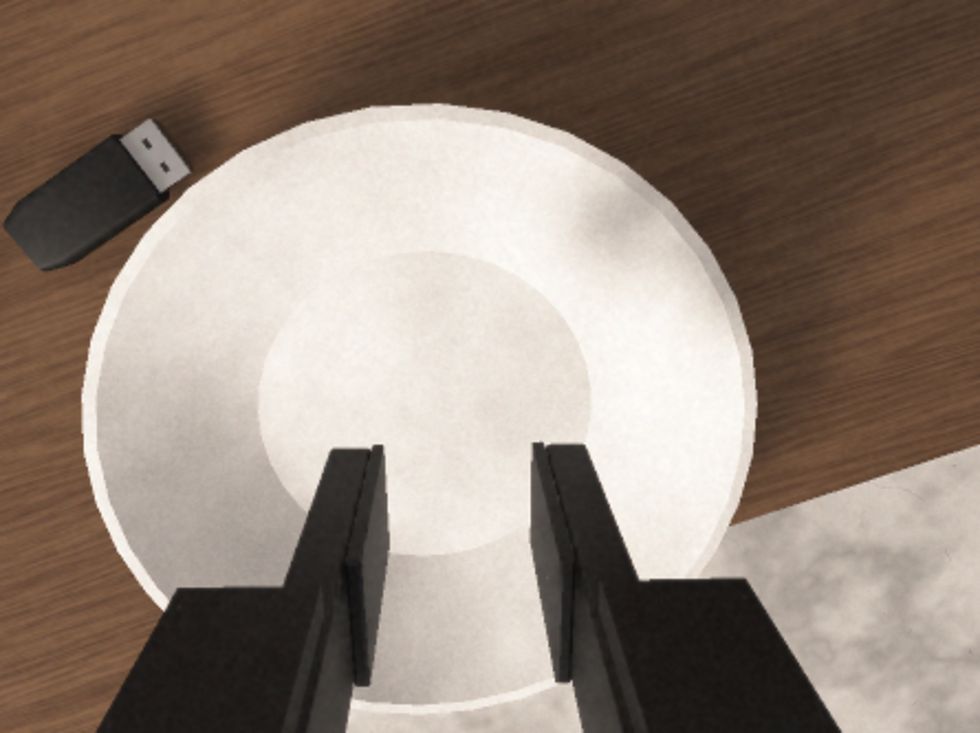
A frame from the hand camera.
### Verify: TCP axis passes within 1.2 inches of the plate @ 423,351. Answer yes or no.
yes

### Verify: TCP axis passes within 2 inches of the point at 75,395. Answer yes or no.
no

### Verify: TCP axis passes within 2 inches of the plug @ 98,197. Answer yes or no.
no

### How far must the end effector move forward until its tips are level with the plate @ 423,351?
about 4.5 centimeters

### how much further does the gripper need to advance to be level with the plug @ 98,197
about 3.8 centimeters

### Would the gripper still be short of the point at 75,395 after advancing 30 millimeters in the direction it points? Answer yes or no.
yes

